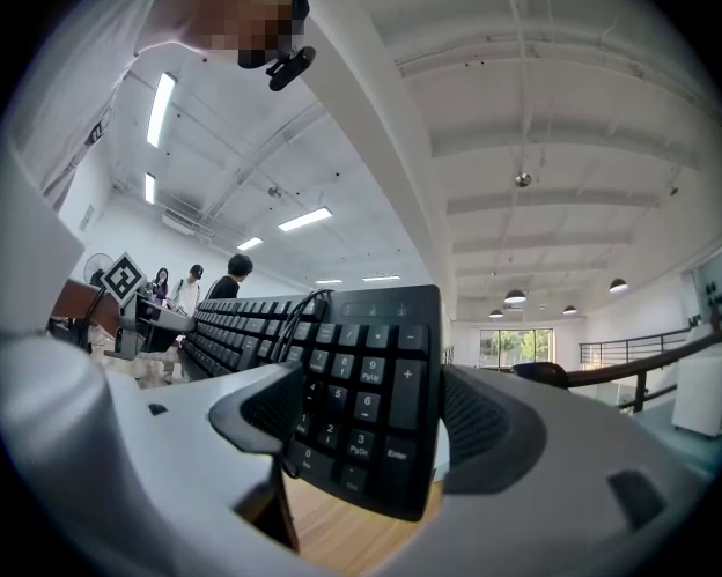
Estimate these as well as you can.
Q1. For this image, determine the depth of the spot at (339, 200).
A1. The depth is 3.20 m.

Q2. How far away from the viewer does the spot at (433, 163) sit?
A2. Estimated at 2.01 m.

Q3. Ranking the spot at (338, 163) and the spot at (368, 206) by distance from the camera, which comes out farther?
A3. The spot at (368, 206), I'd say.

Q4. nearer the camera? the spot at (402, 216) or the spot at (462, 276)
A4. The closer one is the spot at (402, 216).

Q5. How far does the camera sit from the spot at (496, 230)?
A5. I'd estimate 3.08 m.

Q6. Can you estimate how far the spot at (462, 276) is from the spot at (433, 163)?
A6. approx 3.86 m

